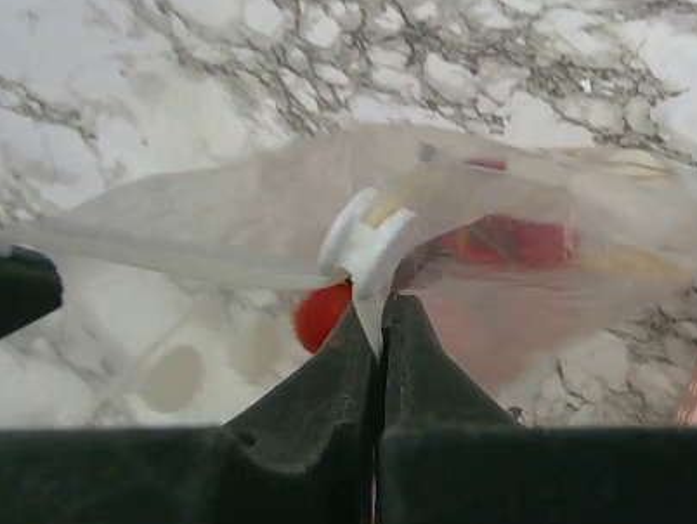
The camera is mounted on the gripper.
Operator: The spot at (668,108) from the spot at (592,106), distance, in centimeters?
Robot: 4.4 cm
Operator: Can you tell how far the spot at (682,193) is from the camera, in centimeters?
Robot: 36.9 cm
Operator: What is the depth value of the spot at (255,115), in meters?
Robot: 0.447 m
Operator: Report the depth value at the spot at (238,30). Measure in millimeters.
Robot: 458 mm
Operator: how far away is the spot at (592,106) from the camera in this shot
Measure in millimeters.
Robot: 388 mm
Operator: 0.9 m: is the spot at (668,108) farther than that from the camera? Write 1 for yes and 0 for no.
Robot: 0
